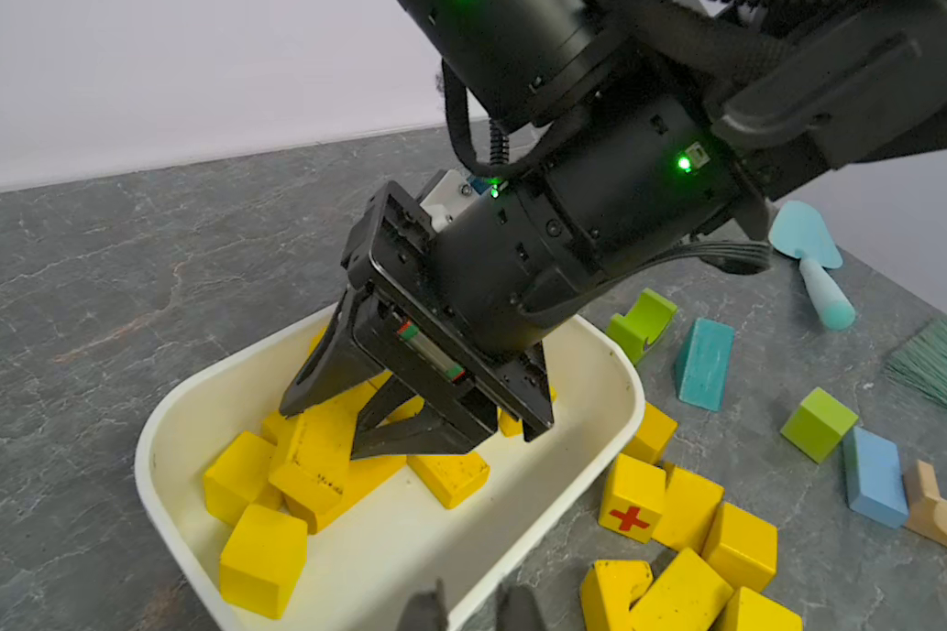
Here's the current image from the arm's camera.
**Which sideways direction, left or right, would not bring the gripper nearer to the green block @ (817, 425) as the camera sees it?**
left

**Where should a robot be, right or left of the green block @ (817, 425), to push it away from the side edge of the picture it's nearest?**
right

